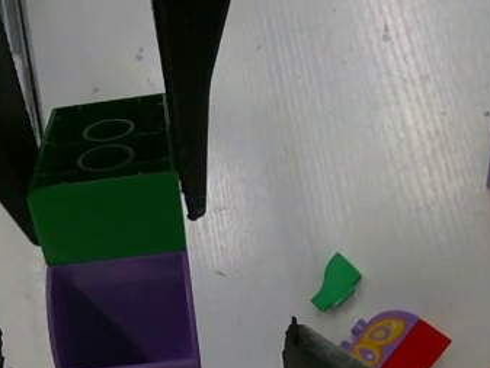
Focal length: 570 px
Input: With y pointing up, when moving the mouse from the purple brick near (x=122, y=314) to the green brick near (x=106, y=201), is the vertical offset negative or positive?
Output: positive
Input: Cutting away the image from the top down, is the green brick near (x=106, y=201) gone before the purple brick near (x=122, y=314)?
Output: yes
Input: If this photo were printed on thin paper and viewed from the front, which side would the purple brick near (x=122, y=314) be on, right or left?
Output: left
